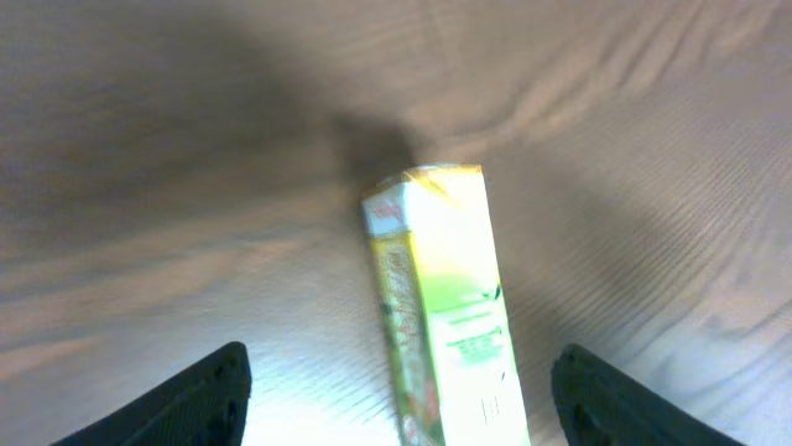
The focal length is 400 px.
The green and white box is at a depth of 6 inches.
